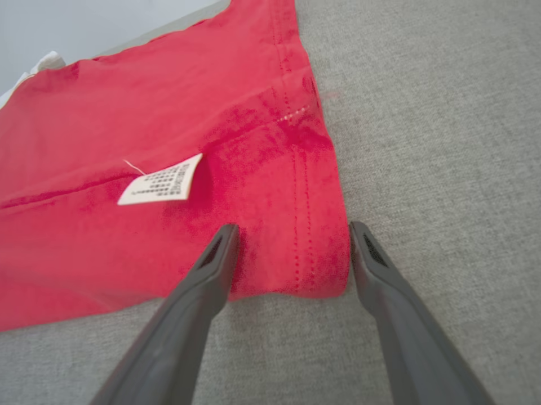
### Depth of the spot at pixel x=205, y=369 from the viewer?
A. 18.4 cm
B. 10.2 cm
B

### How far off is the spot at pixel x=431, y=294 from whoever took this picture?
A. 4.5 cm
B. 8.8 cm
B

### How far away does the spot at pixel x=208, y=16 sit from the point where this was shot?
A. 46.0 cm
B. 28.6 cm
B

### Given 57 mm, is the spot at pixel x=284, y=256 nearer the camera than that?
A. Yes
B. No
B

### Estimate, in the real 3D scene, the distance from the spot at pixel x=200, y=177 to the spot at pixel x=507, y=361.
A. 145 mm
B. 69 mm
A

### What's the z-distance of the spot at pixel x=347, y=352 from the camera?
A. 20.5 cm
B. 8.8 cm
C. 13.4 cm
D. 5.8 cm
B

